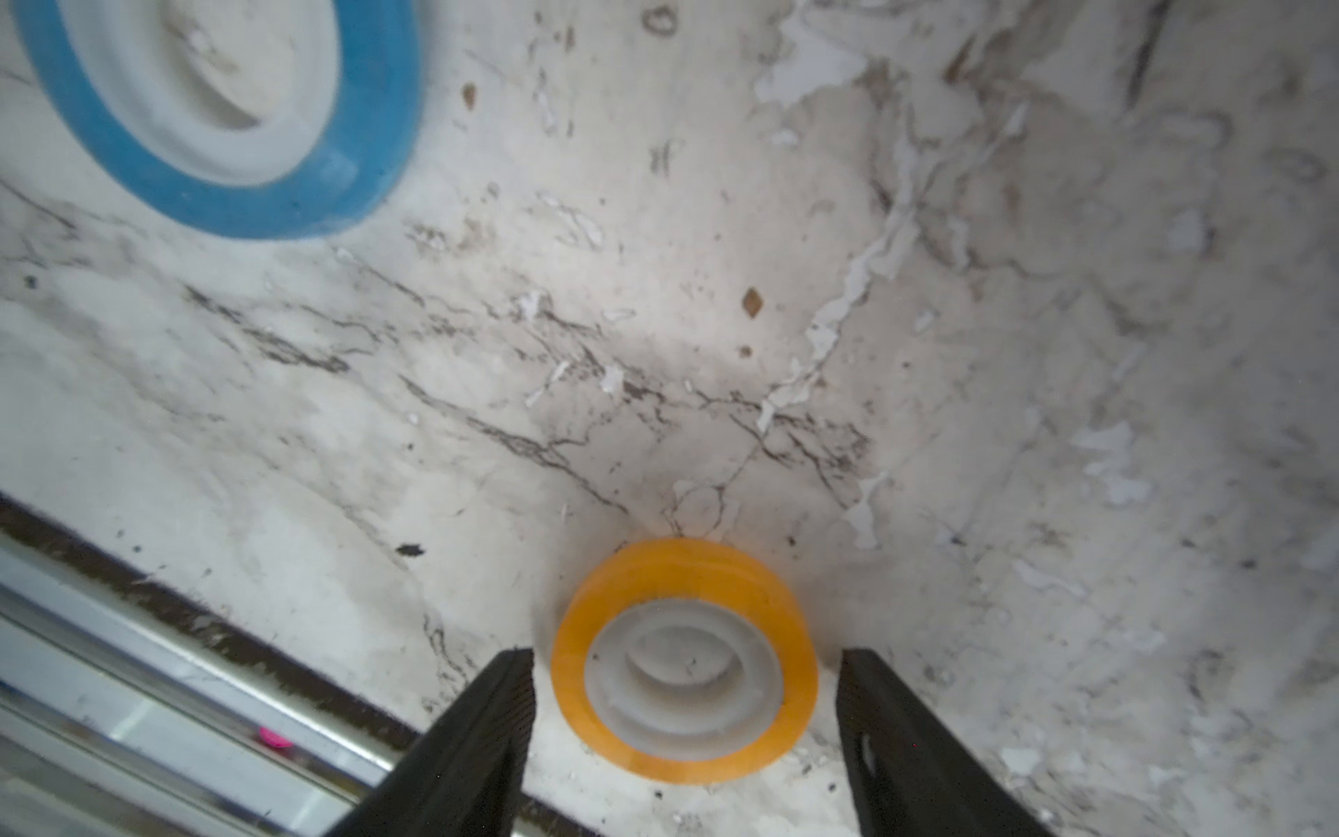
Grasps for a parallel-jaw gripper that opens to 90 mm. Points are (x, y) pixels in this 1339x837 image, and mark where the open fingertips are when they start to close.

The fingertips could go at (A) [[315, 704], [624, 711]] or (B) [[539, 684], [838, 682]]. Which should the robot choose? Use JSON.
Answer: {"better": "B", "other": "finger_hits_object"}

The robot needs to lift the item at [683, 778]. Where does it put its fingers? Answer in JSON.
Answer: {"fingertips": [[510, 643], [861, 673]]}

